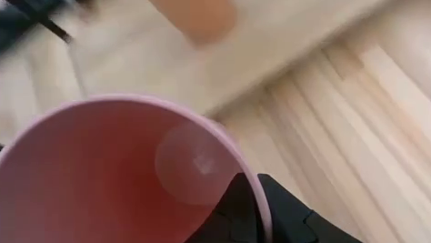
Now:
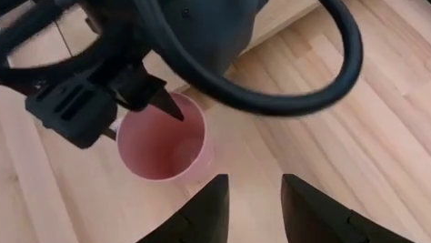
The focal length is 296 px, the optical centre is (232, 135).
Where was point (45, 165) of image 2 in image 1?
hidden
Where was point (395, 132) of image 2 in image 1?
out of view
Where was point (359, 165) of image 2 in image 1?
[430, 228]
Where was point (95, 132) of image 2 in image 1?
moved
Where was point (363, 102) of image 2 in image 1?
out of view
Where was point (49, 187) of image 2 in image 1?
hidden
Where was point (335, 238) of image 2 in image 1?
on the gripper
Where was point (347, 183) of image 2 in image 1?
out of view
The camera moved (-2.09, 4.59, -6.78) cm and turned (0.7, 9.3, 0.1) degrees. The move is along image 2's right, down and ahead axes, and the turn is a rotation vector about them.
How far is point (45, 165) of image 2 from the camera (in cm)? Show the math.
In image 1: hidden, so can't triangulate
Estimated depth ≈ 38.7 cm
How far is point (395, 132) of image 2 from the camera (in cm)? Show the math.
In image 1: out of view, so can't triangulate
Estimated depth ≈ 33.5 cm
